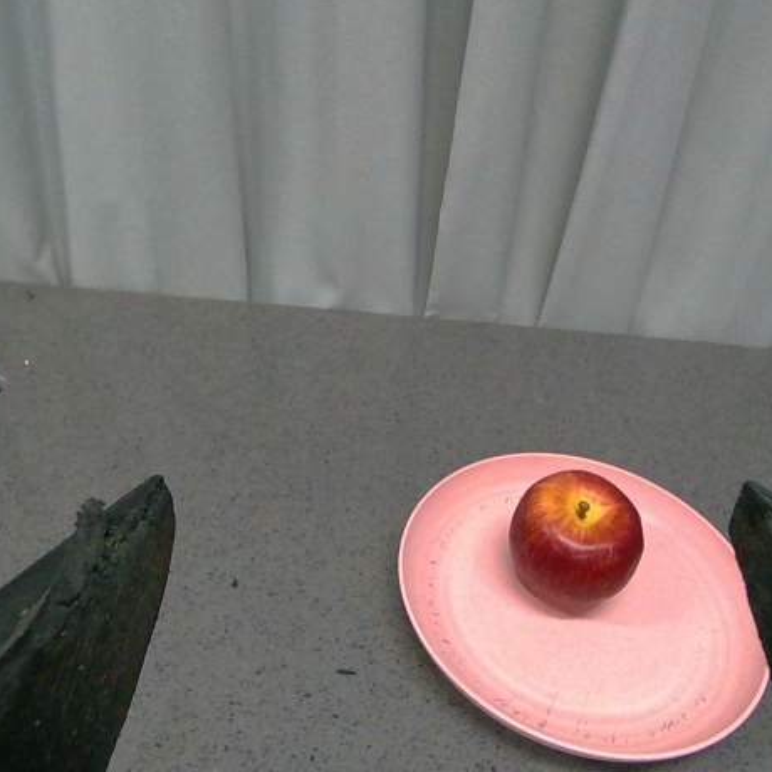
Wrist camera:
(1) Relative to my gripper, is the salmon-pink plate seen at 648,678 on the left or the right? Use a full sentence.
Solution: To bring the tool in line with the salmon-pink plate seen at 648,678, nudge it right.
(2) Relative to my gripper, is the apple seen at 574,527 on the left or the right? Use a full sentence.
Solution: To bring the tool in line with the apple seen at 574,527, nudge it right.
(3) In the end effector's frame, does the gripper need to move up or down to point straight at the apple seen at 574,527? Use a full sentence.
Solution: To aim directly at the apple seen at 574,527, the end effector must shift, in its own frame, down.
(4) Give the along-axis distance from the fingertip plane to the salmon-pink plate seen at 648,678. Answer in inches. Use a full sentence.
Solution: Measured along the approach axis, the fingertips are short of the salmon-pink plate seen at 648,678 by 6.6 in.
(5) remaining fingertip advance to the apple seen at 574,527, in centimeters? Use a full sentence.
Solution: Along the gripper's pointing direction, the apple seen at 574,527 lies ahead of the fingertips by 21.8 cm.
